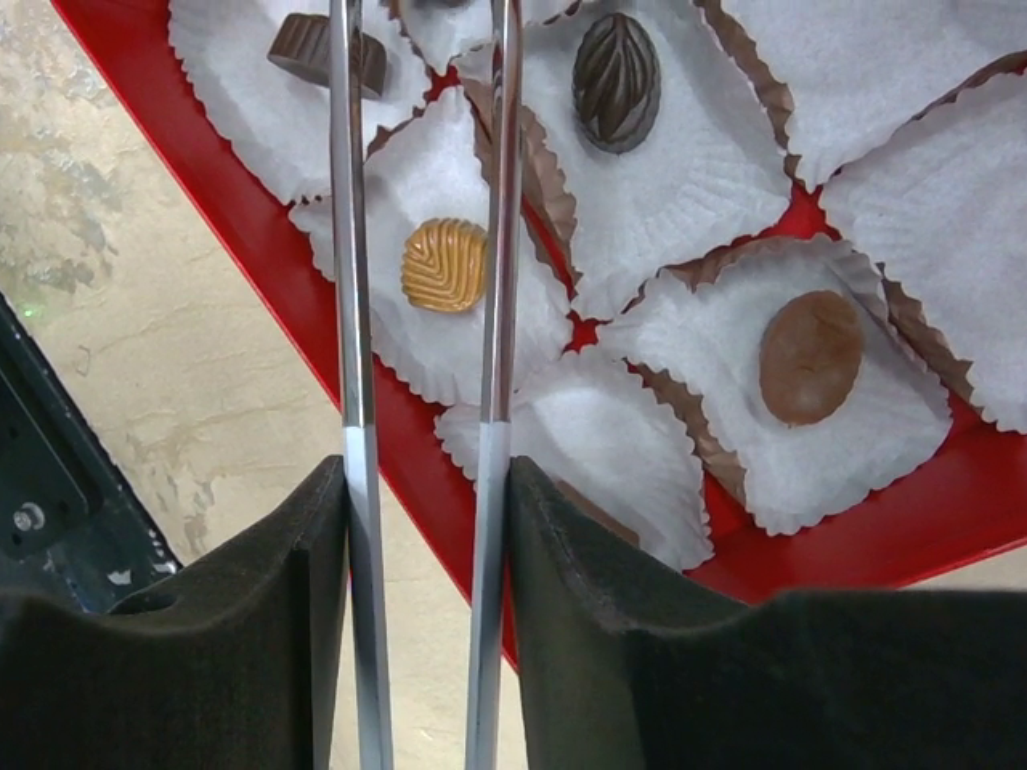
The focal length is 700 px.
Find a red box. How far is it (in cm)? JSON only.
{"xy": [1006, 488], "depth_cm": 16.2}
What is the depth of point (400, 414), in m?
0.219
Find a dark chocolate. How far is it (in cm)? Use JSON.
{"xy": [615, 79], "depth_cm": 18.8}
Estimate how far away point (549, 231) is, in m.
0.200
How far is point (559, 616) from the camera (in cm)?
7.9
